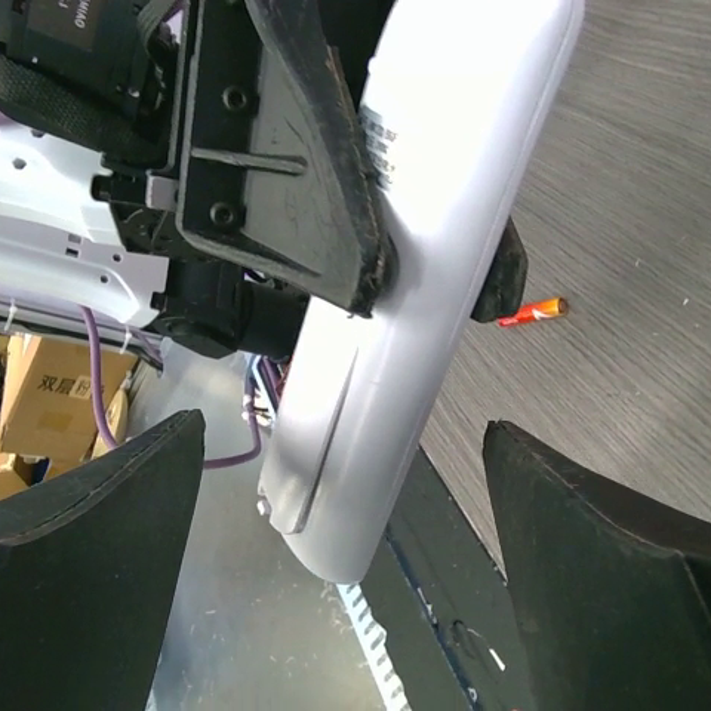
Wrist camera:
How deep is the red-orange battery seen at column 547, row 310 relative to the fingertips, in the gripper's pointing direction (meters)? 0.148 meters
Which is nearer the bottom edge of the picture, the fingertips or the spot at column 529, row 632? the spot at column 529, row 632
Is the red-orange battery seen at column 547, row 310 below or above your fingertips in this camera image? above
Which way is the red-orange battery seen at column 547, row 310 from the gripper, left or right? right
